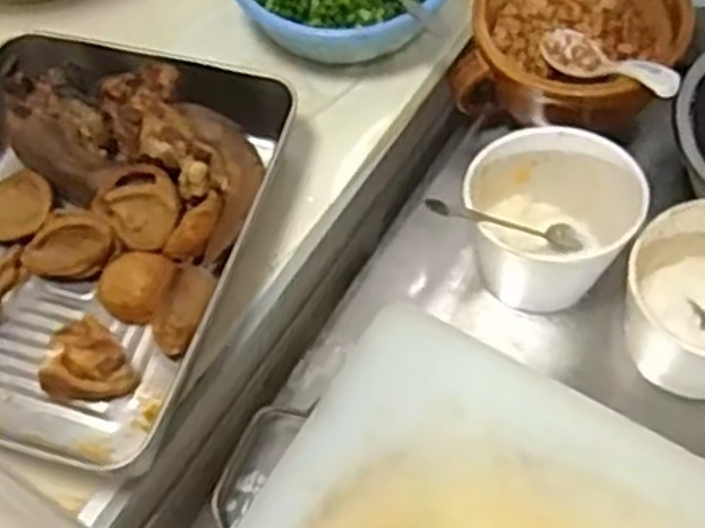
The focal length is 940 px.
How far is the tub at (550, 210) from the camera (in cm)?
67.4
